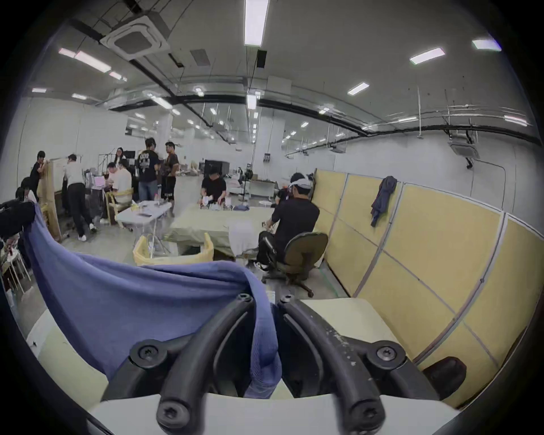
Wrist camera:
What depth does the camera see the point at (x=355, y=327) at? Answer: 2.4 ft
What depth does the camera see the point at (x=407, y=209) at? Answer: 3.5 ft
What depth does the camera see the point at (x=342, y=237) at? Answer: 6.5 ft
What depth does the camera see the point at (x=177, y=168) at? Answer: 9.1 ft
